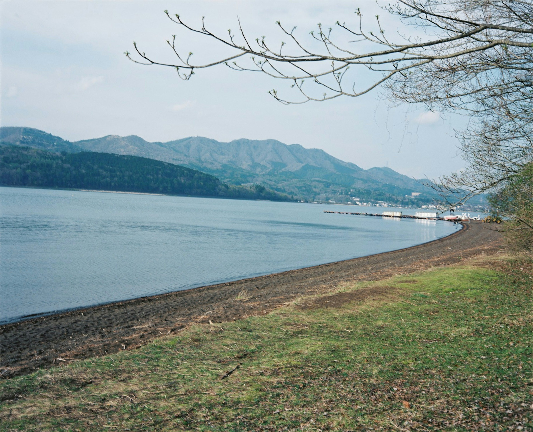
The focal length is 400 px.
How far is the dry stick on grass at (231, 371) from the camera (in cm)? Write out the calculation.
Edge pixels: (221, 379), (241, 363)
True span ≈ 38.1 cm
Apparent span = √((241 - 221)² + (379 - 363)²) = 26 px
Depth = focal length · true span / apparent span = 400 · 38.1 / 26 = 586.2 cm
